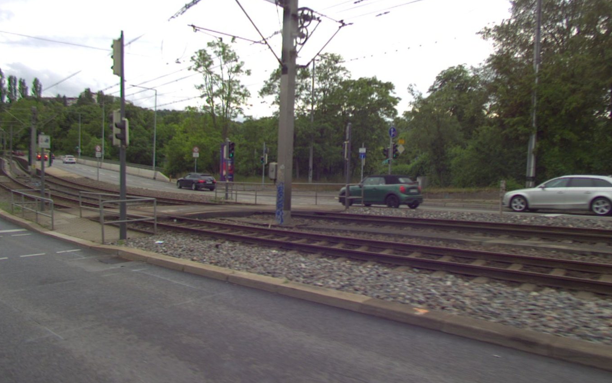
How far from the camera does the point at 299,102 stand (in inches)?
1777

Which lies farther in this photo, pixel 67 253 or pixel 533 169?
pixel 533 169

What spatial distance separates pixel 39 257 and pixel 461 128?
75.4ft

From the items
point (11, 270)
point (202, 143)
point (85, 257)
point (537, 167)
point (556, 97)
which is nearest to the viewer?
point (11, 270)

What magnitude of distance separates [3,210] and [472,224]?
20.3m

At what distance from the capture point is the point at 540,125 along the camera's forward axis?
21.7 metres

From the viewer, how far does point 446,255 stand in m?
8.43

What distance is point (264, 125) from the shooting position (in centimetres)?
5507

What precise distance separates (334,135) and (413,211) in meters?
39.1

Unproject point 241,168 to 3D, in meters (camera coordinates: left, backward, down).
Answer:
(8.41, -58.84, -2.97)

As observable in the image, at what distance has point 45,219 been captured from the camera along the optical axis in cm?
1685

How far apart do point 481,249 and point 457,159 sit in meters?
23.6

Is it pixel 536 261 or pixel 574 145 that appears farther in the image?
pixel 574 145

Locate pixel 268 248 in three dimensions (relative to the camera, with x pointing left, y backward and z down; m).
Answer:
(0.80, -9.84, 1.21)

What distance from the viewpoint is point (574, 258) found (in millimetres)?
7529

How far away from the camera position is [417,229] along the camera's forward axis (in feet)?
38.4

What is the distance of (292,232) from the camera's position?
12.6 meters

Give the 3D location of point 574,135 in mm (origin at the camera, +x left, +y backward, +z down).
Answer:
(-12733, -20678, -2560)

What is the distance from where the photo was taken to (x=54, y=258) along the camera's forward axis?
985cm

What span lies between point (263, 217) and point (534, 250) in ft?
32.3

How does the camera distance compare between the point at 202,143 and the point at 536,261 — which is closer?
the point at 536,261

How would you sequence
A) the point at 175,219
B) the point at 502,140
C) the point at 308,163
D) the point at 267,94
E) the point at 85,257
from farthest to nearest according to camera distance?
the point at 308,163
the point at 267,94
the point at 502,140
the point at 175,219
the point at 85,257

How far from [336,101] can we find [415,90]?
23.6 metres
